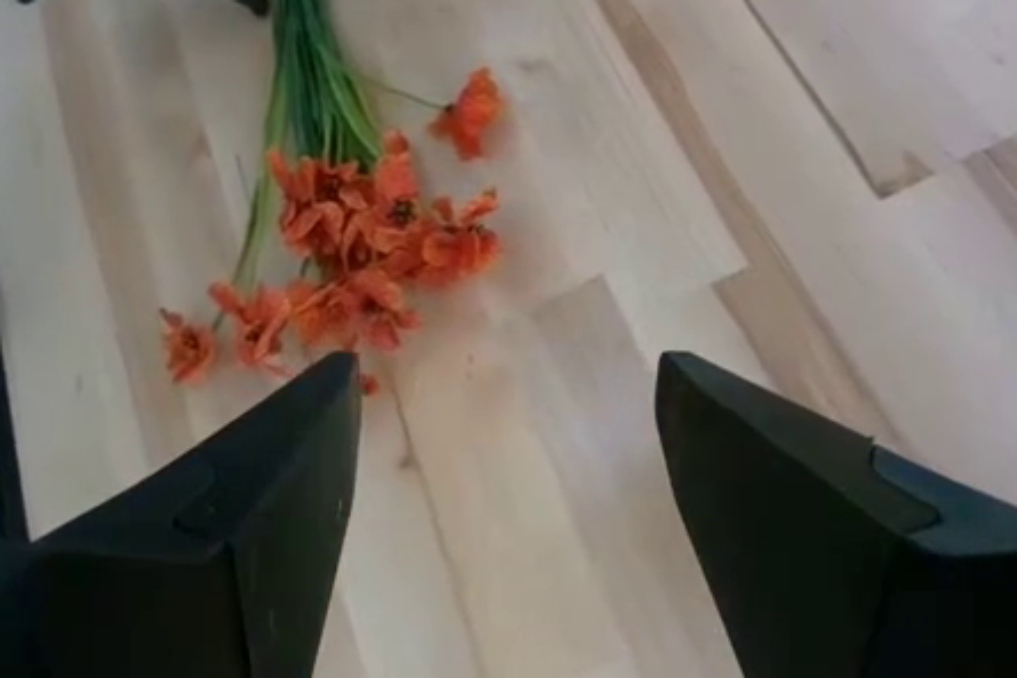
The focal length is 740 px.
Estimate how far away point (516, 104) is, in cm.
28.5
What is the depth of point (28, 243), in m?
0.368
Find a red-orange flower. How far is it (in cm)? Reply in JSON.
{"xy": [472, 113], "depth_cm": 28.6}
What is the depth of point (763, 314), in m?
0.236
